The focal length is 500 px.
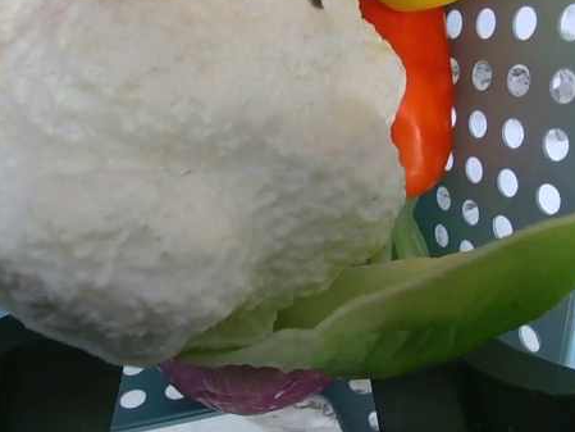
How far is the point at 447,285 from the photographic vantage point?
68 millimetres

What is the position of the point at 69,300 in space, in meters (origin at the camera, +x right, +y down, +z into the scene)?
(-0.030, 0.012, 0.068)

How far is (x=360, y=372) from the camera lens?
0.08 metres

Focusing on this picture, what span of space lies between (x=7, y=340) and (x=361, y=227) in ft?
0.21

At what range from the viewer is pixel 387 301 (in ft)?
0.23

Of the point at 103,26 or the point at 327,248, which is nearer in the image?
the point at 103,26

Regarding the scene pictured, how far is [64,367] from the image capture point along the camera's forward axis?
0.09 m

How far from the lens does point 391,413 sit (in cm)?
10.7

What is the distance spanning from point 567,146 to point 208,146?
0.10m

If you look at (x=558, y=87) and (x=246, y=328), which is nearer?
(x=246, y=328)

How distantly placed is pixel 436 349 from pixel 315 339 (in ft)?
0.06

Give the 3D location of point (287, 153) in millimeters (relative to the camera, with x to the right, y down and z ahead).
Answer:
(0, -9, 75)

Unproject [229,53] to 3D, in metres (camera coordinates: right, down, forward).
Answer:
(-0.008, -0.022, 0.069)

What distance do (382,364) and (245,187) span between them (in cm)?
3.4

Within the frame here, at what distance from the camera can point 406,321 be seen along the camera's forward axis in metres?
0.07

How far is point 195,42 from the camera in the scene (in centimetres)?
6.6

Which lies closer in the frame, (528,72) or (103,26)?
(103,26)

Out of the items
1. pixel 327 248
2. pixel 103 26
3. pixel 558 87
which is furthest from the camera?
pixel 558 87

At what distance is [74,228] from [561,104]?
117 mm

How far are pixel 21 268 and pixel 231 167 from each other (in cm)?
3.2

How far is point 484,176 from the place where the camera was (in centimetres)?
15.5

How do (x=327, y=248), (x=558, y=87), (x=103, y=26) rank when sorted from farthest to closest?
1. (x=558, y=87)
2. (x=327, y=248)
3. (x=103, y=26)

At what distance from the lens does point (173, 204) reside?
0.07 m
